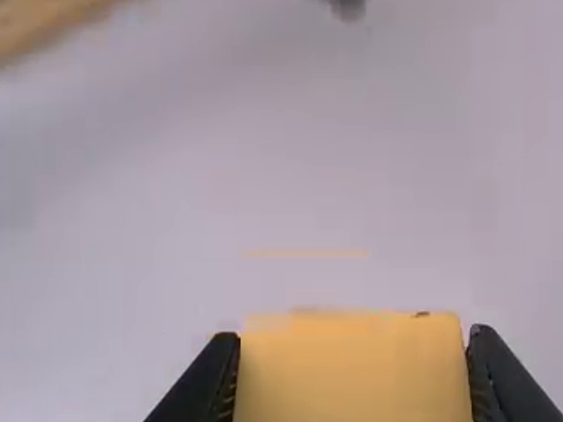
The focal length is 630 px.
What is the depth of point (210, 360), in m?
0.081
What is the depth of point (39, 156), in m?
0.456
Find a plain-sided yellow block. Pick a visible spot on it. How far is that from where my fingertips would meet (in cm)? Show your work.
Where the fingertips would meet: pixel (349, 366), depth ≈ 9.5 cm
Plain-sided yellow block: pixel (352, 417), depth ≈ 7.7 cm
Forward = object depth − fingertip depth = 7.7 − 9.5 = -1.8 cm
Right of the fingertips ≈ 0.0 cm
Down from the fingertips ≈ 0.0 cm
Total distance = √(forward² + right² + down²) = √((-1.8)² + 0.0² + 0.0²) = 1.8 cm
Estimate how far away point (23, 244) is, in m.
0.431
